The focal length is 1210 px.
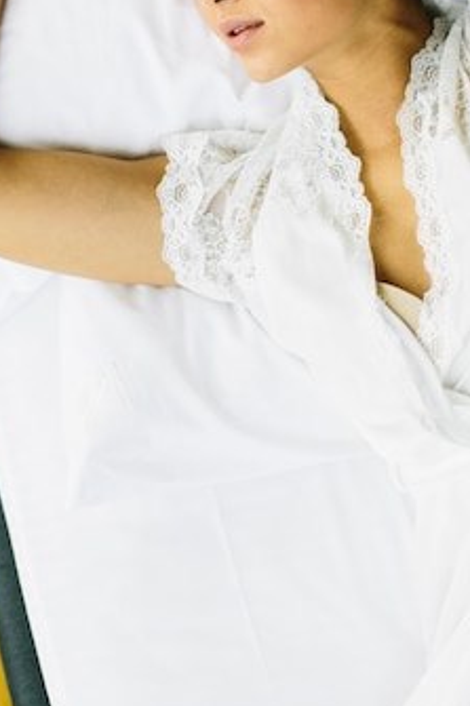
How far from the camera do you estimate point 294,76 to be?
1470 millimetres

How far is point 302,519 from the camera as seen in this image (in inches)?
57.6

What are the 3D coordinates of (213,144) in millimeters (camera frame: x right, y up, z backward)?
(-26, 253, -1455)

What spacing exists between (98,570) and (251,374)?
0.29 m

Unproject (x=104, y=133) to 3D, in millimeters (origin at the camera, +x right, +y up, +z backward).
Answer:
(-161, 270, -1480)

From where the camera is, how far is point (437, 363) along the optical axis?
4.35ft

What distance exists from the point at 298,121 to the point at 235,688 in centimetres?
66

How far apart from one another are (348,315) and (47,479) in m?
0.43

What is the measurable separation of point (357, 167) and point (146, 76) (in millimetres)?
309

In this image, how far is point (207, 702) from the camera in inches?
55.5

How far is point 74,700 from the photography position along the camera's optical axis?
1.43m

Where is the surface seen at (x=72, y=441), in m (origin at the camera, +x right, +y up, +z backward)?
(-0.19, -0.10, -1.42)

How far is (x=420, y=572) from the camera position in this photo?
1408 mm

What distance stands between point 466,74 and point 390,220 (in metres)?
0.19

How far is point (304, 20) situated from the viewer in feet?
4.27

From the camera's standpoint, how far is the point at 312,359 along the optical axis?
1380mm

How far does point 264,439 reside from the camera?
1.45 metres

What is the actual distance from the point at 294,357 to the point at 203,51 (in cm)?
40
